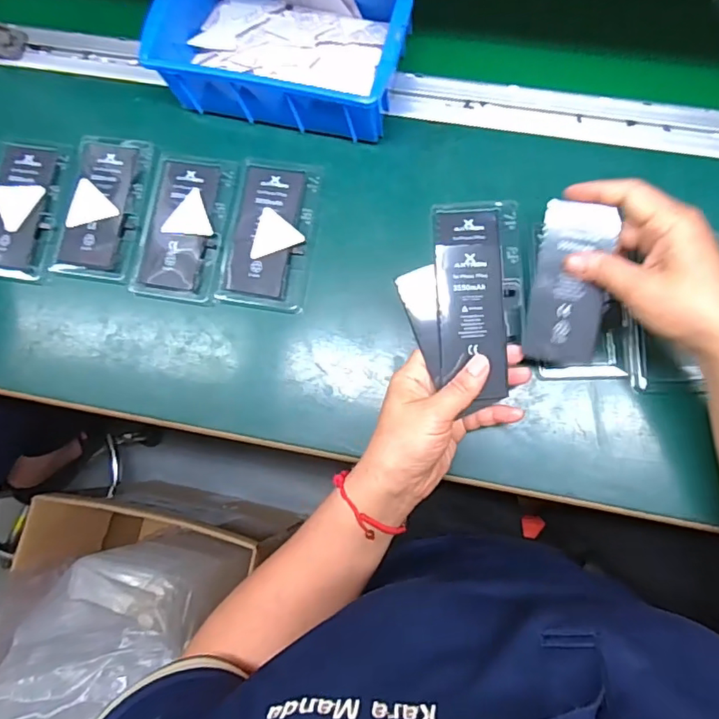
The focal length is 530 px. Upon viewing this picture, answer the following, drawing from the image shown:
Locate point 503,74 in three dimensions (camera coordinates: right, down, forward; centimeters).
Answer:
(14.5, -28.5, 51.3)

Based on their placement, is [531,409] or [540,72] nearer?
[531,409]

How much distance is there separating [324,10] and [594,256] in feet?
1.076

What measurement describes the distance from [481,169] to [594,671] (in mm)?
367

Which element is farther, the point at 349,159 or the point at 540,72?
the point at 540,72

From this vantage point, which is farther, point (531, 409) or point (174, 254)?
point (174, 254)

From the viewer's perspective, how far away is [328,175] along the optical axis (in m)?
0.456

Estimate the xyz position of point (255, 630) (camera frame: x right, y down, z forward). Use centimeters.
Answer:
(-6.9, 18.5, 37.5)

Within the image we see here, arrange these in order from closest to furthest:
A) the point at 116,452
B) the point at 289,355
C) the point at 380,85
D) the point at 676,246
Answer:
the point at 676,246 < the point at 380,85 < the point at 289,355 < the point at 116,452

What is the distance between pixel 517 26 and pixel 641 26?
0.458 feet

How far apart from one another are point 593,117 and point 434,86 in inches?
5.59

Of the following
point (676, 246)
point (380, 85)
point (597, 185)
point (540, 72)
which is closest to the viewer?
point (676, 246)

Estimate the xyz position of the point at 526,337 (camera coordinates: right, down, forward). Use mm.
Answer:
(132, -18, 407)

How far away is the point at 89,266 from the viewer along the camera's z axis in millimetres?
481

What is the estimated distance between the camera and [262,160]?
46.6 cm

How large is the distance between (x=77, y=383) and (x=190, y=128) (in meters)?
0.244

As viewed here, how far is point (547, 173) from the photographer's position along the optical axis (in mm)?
437

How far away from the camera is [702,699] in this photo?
21.9cm

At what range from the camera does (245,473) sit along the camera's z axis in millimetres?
1234

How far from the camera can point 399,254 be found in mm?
438

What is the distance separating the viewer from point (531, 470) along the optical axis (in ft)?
1.338

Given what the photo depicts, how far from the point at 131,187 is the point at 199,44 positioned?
0.137 metres

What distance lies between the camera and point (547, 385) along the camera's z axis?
411 millimetres
